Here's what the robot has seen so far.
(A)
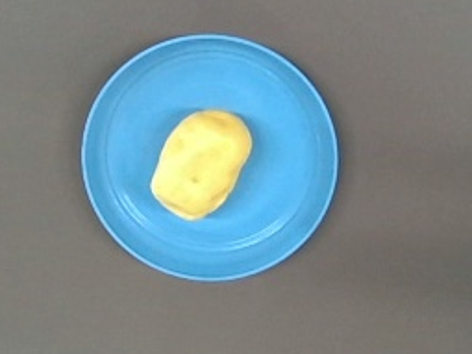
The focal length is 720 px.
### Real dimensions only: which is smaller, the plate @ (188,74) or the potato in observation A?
The potato.

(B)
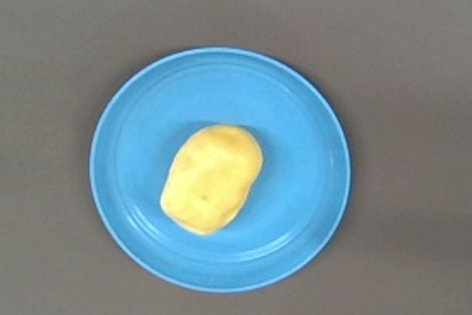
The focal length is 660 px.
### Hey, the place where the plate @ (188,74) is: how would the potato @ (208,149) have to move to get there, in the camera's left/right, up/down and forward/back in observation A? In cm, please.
Left by 1.8 cm, then up by 5.8 cm, then forward by 3.1 cm.

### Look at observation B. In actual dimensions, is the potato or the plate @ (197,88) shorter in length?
The potato.

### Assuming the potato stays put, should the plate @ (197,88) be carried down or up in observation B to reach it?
Down.

